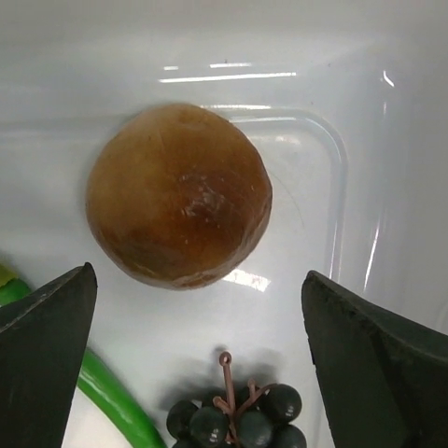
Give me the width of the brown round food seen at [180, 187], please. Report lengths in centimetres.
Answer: Roughly 6.9 cm.
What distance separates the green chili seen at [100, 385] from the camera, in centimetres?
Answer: About 18.8 cm from the camera.
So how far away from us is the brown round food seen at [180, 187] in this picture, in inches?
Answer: It's roughly 5.3 in from the lens.
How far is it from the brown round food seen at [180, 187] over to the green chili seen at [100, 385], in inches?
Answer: Roughly 4.3 in.
